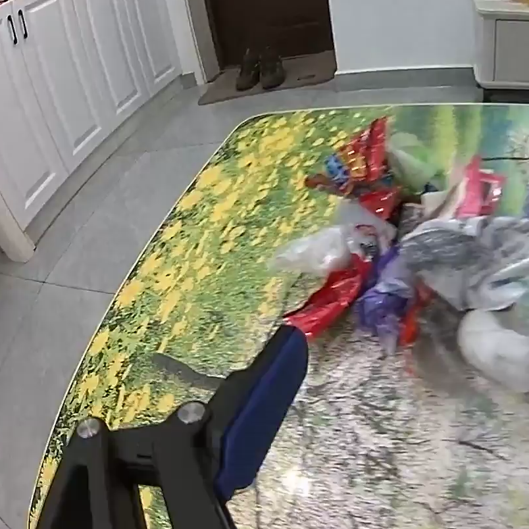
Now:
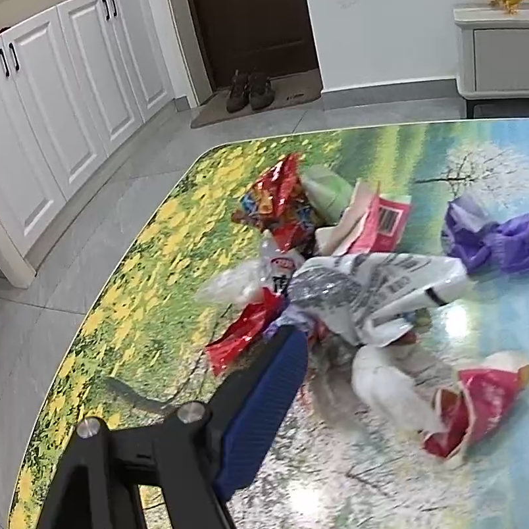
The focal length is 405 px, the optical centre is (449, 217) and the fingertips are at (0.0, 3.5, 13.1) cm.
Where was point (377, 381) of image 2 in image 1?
[497, 343]
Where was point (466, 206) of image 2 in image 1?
out of view
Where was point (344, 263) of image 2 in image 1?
[469, 225]
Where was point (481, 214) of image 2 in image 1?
out of view
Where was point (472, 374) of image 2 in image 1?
out of view
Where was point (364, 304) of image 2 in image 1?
[484, 267]
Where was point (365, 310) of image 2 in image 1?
[484, 274]
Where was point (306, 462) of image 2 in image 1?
[412, 433]
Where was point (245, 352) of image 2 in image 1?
[339, 320]
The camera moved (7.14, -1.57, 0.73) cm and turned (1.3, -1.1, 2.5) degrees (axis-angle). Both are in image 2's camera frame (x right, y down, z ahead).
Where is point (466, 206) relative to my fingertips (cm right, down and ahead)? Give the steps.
Match in image 1: out of view, so can't triangulate
Depth ≈ 28.1 cm
Right of the camera = (x − centre x) × depth ÷ focal length = (466 − 449) × 28.1 ÷ 405 = 1.2 cm
Down from the camera = (y − centre y) × depth ÷ focal length = (206 − 217) × 28.1 ÷ 405 = -0.8 cm
From the fingertips = (right, down, depth) − fingertips = (1.2, -0.8, 28.1) − (0.0, 3.5, 13.1) = (1.2, -4.3, 15.0) cm
Is that point where the fingertips would close? no
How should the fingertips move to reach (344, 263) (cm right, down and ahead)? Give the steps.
Match in image 1: (469, 225)
Lens distortion: small
Corrected for the turn = (469, 225) rotated by (-1.3, 1.1, -2.5) degrees = (477, 233)
Parallax in x = 477 − 344 = 133 px
Pixels from centre = 477 − 449 = 28 px
Depth = (focal length × move right − pixels from centre × move ahead) ÷ parallax = (405 × 7.14 − 28 × 0.73) ÷ 133 = (2891.7 − 20.44) ÷ 133 = 2871.26 ÷ 133 = 21.6 cm
Right of the camera ≈ -5.8 cm
Down from the camera ≈ 2.5 cm
From the fingertips = (right, down, depth) − fingertips = (-5.8, 2.5, 21.6) − (0.0, 3.5, 13.1) = (-5.8, -1.0, 8.5) cm
Is that point where the fingertips would close? no
